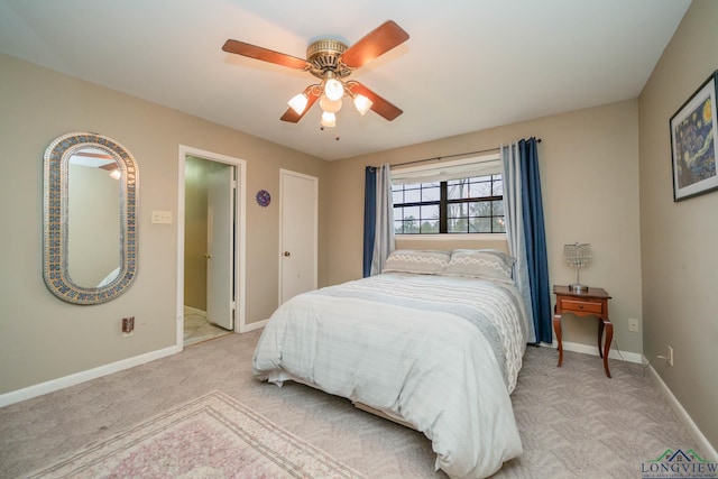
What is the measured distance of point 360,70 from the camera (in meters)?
2.18

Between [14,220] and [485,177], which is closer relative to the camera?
[14,220]

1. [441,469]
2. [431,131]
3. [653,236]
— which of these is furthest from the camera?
[431,131]

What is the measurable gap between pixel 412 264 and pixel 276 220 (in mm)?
1881

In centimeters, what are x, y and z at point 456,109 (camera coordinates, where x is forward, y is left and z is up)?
(285, -96, 129)

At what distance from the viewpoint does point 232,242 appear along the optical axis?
3447 mm

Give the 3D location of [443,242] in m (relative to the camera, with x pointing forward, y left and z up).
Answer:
(3.65, -1.08, -0.04)

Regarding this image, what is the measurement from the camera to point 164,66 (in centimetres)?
215

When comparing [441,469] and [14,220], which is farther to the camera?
[14,220]

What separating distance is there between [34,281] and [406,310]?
2679 millimetres

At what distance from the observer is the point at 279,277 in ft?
12.8

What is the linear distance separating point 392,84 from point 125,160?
2.40 m

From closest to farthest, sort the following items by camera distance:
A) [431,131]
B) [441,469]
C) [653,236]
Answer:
[441,469] < [653,236] < [431,131]

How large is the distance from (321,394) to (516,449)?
125 centimetres

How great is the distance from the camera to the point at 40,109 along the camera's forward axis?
2119mm

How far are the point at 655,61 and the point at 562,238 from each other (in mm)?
1539

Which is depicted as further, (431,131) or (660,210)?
(431,131)

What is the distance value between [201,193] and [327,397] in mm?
3482

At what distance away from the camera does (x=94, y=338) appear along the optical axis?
2.35m

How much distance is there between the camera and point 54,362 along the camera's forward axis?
2143mm

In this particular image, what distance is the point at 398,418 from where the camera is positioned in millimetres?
1618

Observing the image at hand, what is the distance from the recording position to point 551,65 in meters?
2.14

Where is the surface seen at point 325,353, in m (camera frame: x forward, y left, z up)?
(1.87, 0.22, -0.74)
